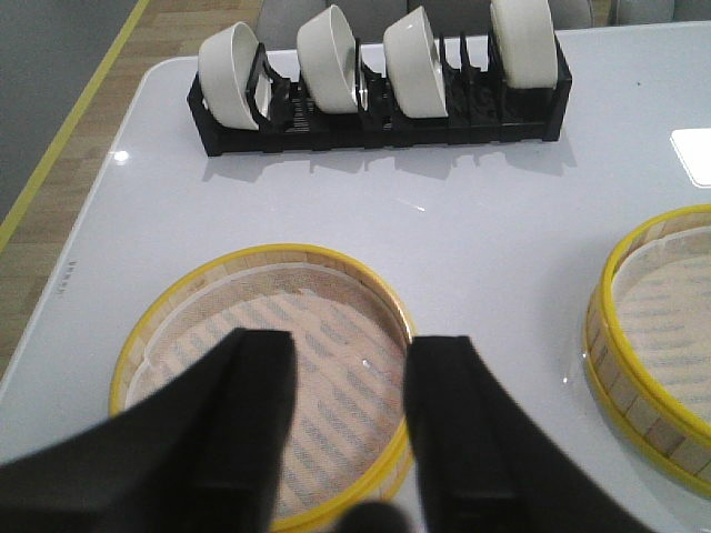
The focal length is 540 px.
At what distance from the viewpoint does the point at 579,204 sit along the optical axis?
0.54 m

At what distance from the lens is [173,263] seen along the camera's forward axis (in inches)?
21.13

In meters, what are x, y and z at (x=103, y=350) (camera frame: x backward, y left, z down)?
(-0.479, 0.220, 0.095)

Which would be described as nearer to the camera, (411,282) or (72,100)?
(411,282)

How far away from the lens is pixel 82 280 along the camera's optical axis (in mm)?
531

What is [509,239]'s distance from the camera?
52.3 cm

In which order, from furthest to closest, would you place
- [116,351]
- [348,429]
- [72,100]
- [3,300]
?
[72,100]
[3,300]
[116,351]
[348,429]

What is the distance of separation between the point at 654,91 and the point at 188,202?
0.56 m

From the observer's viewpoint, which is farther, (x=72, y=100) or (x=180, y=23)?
(x=180, y=23)

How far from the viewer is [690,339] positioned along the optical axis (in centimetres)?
40.4

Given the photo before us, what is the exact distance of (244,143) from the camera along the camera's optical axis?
0.63 meters

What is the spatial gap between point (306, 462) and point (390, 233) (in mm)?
240

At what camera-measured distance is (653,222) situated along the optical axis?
1.431ft

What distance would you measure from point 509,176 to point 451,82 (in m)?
0.15

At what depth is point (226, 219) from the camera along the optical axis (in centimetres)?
57.1

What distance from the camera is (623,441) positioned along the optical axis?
0.39 m

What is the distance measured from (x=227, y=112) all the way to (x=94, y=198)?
0.18 metres

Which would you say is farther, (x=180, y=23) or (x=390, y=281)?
(x=180, y=23)

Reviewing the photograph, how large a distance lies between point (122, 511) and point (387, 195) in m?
0.52

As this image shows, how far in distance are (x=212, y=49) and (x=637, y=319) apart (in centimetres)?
47.9

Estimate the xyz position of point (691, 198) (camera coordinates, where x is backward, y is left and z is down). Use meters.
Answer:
(-0.536, -0.327, -0.043)

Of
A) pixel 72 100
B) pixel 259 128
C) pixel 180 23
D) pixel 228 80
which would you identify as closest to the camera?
pixel 228 80

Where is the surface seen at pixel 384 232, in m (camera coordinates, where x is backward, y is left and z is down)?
(-0.542, -0.028, -0.009)
